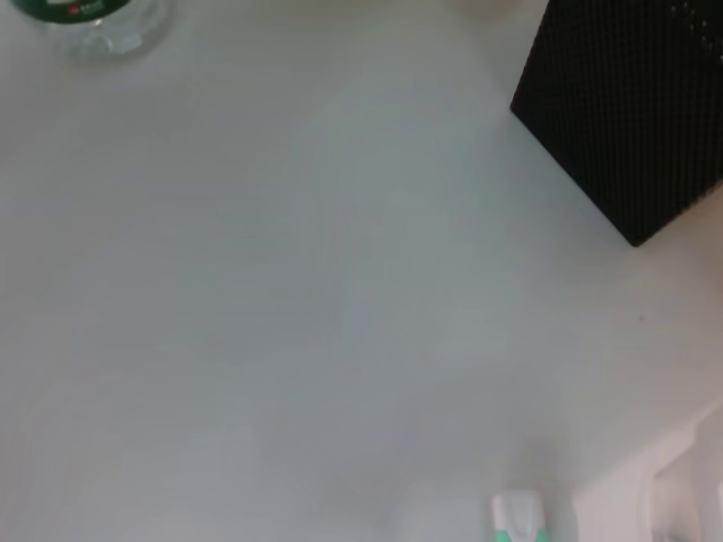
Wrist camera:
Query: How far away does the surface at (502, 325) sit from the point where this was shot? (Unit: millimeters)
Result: 240 millimeters
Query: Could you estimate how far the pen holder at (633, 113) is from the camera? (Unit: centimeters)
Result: 20.0 centimeters
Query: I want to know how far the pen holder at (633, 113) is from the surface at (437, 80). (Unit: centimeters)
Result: 8.8 centimeters
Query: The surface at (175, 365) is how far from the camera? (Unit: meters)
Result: 0.240 meters
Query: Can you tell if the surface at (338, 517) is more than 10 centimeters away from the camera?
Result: yep
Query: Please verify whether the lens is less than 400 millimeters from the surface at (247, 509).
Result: yep
